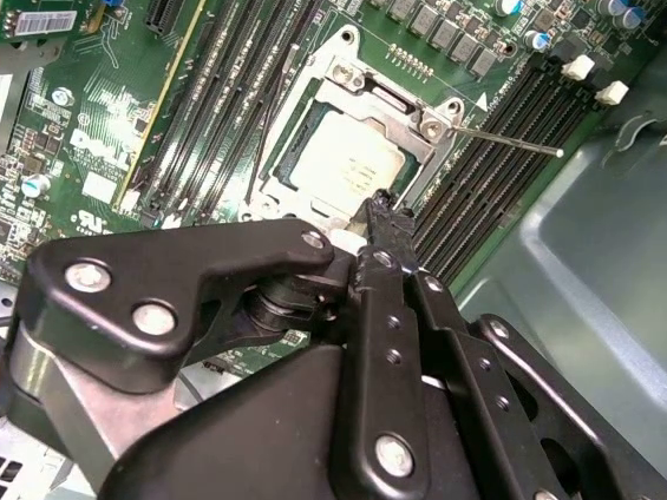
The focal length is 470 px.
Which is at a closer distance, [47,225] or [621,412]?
[621,412]

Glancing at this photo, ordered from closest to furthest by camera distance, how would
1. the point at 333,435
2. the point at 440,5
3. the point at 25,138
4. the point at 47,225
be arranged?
the point at 333,435 → the point at 440,5 → the point at 25,138 → the point at 47,225

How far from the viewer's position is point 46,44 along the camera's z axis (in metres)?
0.16

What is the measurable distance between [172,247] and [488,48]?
0.17 metres

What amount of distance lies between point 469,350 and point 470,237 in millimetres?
148

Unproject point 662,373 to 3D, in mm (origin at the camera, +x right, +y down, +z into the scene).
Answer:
(102, 38, 139)

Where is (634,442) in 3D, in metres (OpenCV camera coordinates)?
(0.090, 0.058, 0.135)

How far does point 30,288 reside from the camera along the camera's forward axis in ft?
0.22

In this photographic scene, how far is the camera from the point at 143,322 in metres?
0.07

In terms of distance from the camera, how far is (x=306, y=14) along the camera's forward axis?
0.19m

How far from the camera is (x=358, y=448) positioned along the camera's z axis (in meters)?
0.06

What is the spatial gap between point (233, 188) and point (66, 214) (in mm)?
82

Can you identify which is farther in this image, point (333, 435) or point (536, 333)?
point (536, 333)

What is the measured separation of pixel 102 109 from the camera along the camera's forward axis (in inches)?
8.01

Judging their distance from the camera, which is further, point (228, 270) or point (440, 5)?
point (440, 5)

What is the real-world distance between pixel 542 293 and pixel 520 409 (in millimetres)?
126

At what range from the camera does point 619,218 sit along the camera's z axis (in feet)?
0.60

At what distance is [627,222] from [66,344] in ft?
0.63

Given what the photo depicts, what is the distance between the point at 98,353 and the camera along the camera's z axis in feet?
0.22

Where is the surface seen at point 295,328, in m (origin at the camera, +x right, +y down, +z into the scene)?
(-0.009, 0.019, 0.115)

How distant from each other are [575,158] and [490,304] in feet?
0.27

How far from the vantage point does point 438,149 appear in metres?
0.21

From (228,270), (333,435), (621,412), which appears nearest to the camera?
(333,435)
